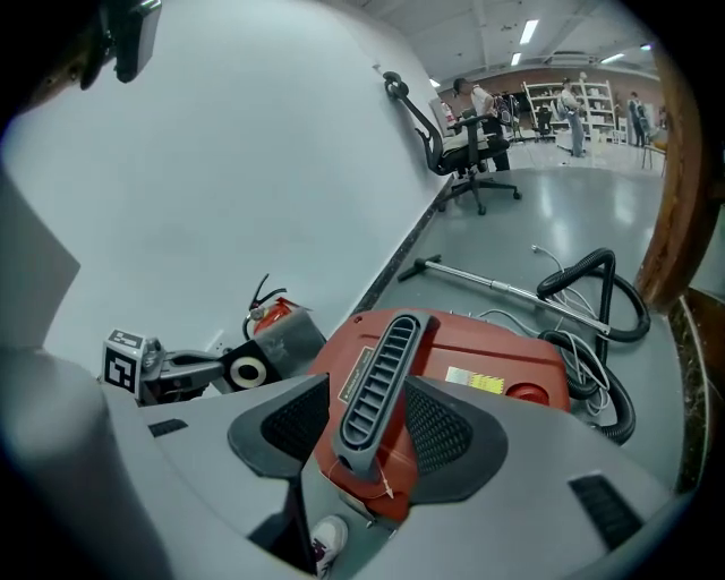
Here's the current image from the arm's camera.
delta depth point (313, 242) vs the red vacuum cleaner at (499, 351), in inches? A rough figure will do. 20 inches
how far is the grey carry handle at (378, 374) from the metal wand at (510, 290) in real life
Answer in inches. A rough figure will do. 25 inches
What's the distance from my viewpoint to the grey carry handle at (378, 374), in inches? A rough figure will do. 5 inches
Out of the metal wand at (510, 290) and point (391, 170), which one is the farther away? point (391, 170)
In three-dimensional space, how far apart are the red vacuum cleaner at (499, 351) and point (231, 316), in inches? A rough figure will do. 24 inches
Let me check the distance from point (391, 170) to point (313, 242). Answer in inches. A rough figure will do. 28 inches
